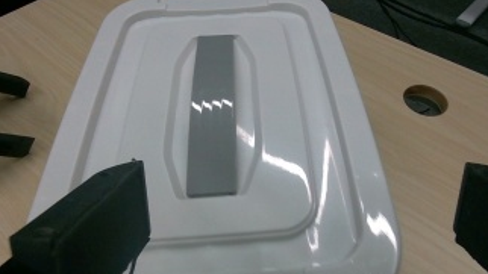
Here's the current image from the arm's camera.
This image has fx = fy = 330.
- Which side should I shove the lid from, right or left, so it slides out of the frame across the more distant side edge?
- Left
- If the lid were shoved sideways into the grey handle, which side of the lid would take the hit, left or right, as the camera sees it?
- Right
